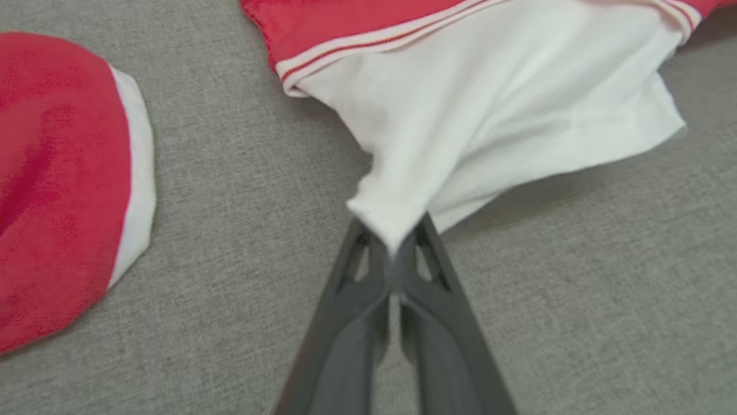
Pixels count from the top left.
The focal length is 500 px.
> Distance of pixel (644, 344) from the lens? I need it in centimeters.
Approximately 15.4 centimeters.
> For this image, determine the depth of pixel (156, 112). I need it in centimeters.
I'd say 18.3 centimeters.
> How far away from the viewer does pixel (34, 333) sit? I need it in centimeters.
I'd say 13.4 centimeters.
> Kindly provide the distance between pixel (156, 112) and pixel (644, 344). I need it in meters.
Just about 0.185 meters.
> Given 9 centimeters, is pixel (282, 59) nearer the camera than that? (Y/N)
N
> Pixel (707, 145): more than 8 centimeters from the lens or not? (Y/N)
Y
